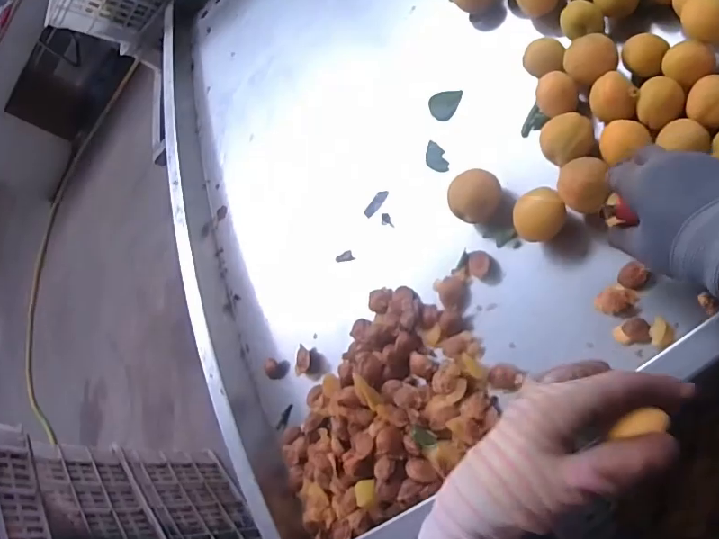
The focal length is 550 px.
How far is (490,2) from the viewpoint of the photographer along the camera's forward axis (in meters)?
0.510

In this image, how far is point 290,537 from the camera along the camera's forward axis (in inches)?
20.10

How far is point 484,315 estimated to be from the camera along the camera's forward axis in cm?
45.1

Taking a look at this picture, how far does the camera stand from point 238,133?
2.413ft

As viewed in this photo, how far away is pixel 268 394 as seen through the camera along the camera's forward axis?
0.590m

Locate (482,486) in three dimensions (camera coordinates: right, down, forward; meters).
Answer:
(0.055, 0.108, 0.255)

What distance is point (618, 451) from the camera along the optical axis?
233mm

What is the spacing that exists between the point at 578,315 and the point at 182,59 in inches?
30.80

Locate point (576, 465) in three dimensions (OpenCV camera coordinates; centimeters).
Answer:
(9.7, 9.5, 23.6)

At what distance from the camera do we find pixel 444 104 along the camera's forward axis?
522 millimetres

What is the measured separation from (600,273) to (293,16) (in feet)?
1.930

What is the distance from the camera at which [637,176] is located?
0.947 feet

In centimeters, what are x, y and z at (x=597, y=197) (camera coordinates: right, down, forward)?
(17.2, -5.3, 37.2)

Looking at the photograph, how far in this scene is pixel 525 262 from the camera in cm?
43.8
